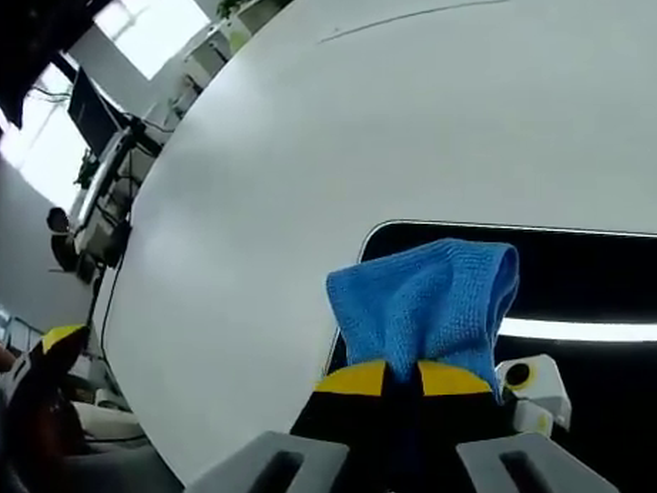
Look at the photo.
* **far object the spot at <540, 143> vs the white table at <485, 94>:** the white table at <485, 94>
* **closer to viewer the spot at <290, 29> vs the spot at <205, 134>:** the spot at <205, 134>
* **the spot at <201, 438> vs the spot at <425, 334> farther:** the spot at <201, 438>
* **camera-to-spot at <422, 258> distance:** 11.1 cm
* **the spot at <426, 327> depth from viewpoint:** 10.3 cm
* **true distance the spot at <205, 134> to the white table at <485, 94>:** 43.9 cm
